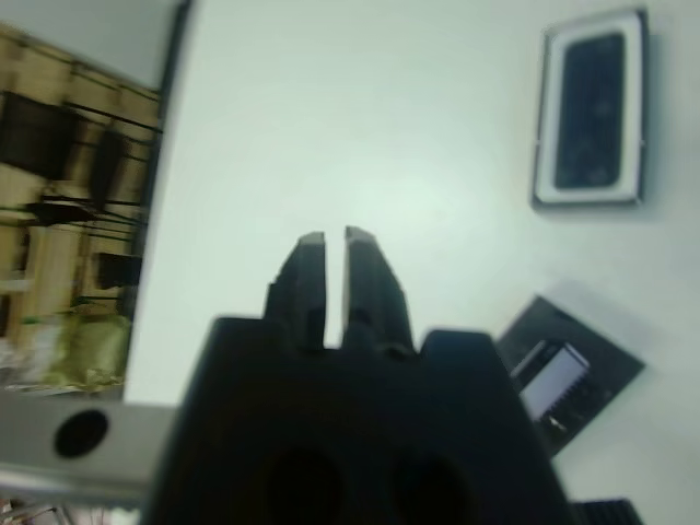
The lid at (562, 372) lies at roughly 158 mm from the camera.
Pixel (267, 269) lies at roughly 350 mm from the camera.
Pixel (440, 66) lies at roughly 249 mm from the camera.
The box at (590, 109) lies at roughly 168 mm from the camera.
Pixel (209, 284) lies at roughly 421 mm from the camera.
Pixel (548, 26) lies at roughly 203 mm from the camera.
